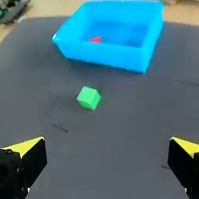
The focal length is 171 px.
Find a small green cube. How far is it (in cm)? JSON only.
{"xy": [89, 97], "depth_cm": 31.2}
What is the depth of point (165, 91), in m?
0.311
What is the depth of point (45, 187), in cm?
25.5
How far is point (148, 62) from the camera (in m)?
0.344
